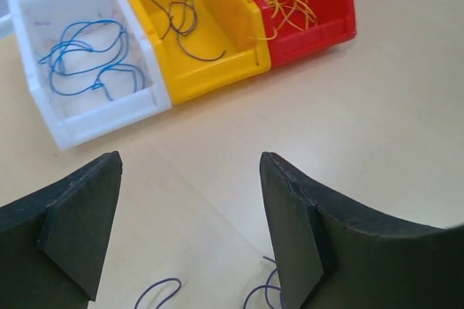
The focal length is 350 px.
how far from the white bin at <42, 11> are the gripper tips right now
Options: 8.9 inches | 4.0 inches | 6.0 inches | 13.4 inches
13.4 inches
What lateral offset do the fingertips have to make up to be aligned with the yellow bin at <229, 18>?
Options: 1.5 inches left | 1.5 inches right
1.5 inches right
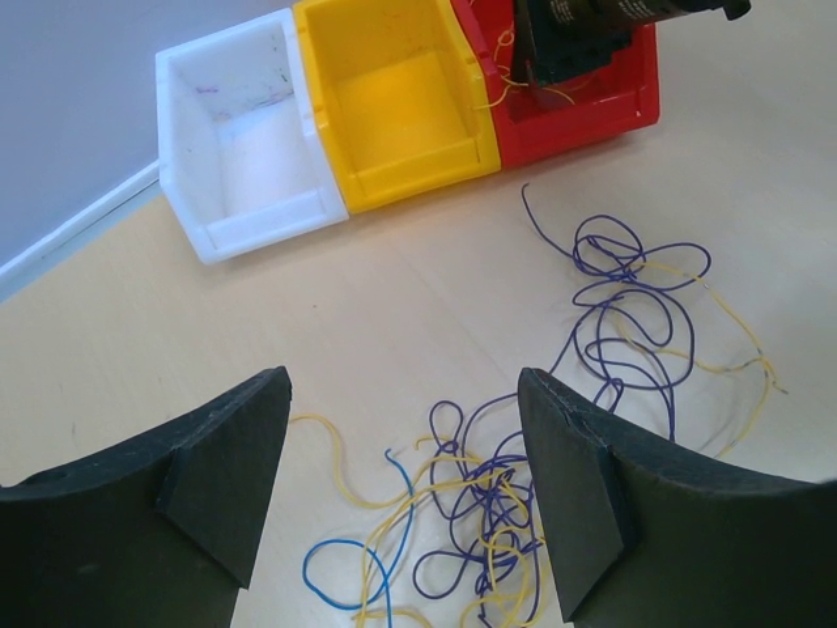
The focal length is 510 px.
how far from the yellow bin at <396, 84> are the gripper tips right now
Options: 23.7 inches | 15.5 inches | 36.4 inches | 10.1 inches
15.5 inches
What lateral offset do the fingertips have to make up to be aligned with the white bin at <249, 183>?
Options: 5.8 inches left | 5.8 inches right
5.8 inches left
